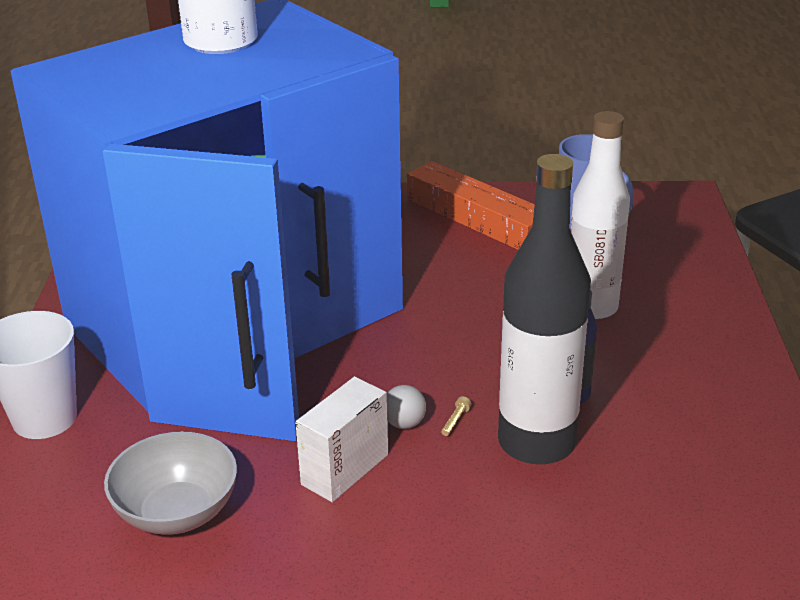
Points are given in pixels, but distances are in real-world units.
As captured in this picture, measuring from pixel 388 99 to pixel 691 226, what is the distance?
0.491m

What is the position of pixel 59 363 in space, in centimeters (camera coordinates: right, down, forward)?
(-32.2, 6.0, 111.5)

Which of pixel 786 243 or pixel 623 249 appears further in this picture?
pixel 786 243

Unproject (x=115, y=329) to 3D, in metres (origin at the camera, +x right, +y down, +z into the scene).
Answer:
(-0.284, 0.029, 1.177)

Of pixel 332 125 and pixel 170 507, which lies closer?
pixel 170 507

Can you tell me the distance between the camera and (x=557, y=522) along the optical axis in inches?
41.44

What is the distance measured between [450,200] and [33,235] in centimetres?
179.0

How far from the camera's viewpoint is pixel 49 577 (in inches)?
39.69

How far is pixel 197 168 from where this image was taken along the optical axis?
39.08 inches

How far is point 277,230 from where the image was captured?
101.0 centimetres

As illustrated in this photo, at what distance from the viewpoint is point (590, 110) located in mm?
3524

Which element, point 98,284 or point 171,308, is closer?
point 171,308

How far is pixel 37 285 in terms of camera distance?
2783 millimetres

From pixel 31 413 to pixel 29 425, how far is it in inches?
0.71

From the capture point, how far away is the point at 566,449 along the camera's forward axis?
1.117 metres

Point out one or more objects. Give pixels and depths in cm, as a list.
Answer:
- bottle (544, 327): 102.7 cm
- ball (405, 406): 113.5 cm

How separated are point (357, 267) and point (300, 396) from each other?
0.152 metres

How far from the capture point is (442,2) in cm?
423.8
